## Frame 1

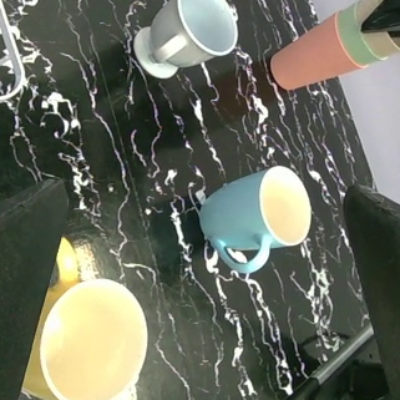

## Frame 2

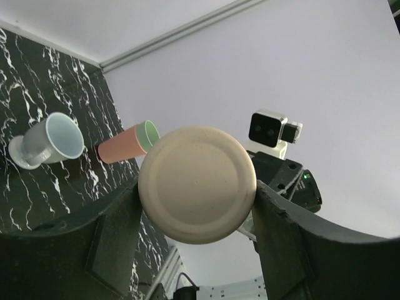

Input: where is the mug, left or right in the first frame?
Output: right
